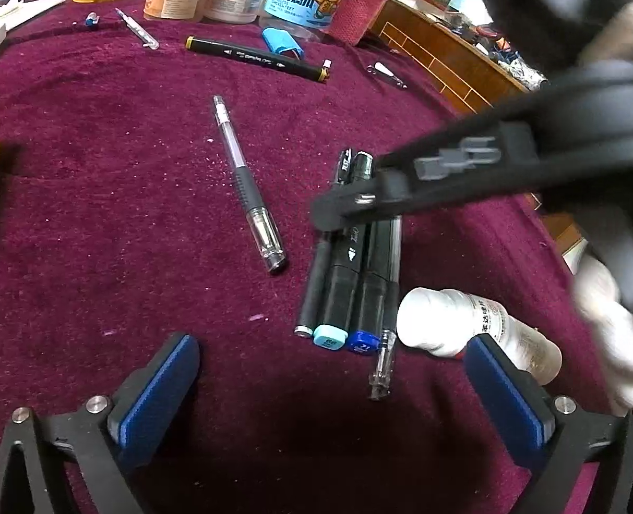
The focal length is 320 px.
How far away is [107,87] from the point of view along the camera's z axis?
0.593ft

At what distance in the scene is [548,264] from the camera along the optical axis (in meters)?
0.274

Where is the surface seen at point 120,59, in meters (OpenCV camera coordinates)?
(-0.178, -0.174, 0.207)

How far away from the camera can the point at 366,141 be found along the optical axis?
262 mm

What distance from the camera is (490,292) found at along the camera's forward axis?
0.209m

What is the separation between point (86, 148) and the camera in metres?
0.146

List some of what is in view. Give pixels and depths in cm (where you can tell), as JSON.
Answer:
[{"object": "nail clipper", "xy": [386, 74], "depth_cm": 38.0}, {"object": "blue battery pack", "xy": [282, 41], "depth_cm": 30.2}, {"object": "clear gel pen", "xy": [248, 183]}, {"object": "white bottle", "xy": [473, 324], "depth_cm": 13.7}]

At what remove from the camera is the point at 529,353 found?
0.145 m

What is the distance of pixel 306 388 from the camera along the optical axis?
4.90 inches

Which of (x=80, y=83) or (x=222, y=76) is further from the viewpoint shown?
(x=222, y=76)

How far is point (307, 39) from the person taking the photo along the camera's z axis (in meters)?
0.370

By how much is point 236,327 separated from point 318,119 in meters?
0.194

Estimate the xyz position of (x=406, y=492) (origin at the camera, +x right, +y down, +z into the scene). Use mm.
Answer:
(37, 103, 108)

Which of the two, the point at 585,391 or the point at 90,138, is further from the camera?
the point at 585,391

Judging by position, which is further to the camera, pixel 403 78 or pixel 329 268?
pixel 403 78

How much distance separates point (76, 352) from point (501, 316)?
0.639 ft

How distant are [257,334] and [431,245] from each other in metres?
0.137

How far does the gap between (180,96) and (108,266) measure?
15.2 cm
